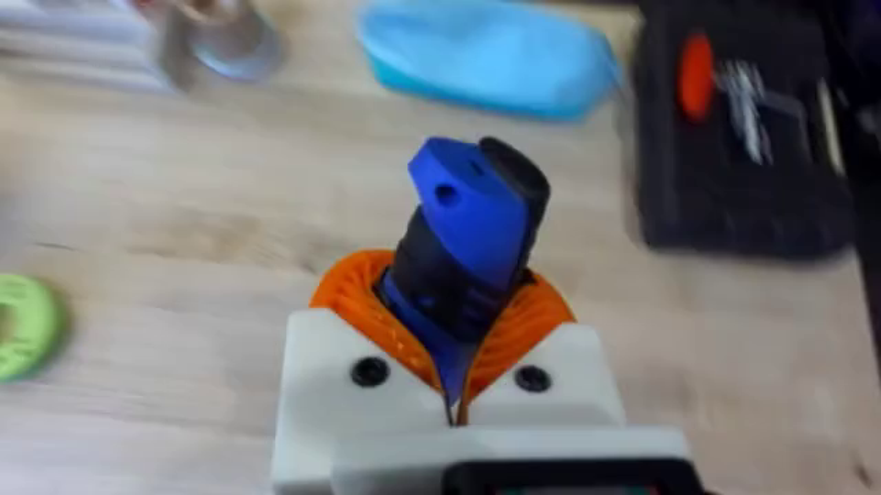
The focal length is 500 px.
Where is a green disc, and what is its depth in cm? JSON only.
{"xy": [32, 329], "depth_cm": 40.6}
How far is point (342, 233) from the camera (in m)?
0.46
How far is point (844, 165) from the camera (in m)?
0.48
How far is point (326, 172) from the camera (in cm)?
48.0
